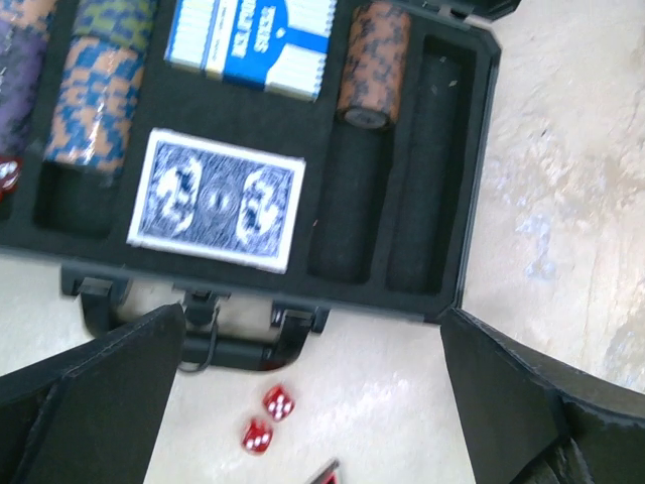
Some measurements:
Does aligning the hand with the red die at 258,431 involve moving right? Answer yes or no.
Answer:
no
from the fingertips, is the blue-backed card deck at 217,199 under 5.7 centimetres away
Answer yes or no.
Answer:
no
Tell me whether the jaws would still fall short of the red die at 258,431 once pushed 4 centimetres along their axis. Answer yes or no.
Answer:
no
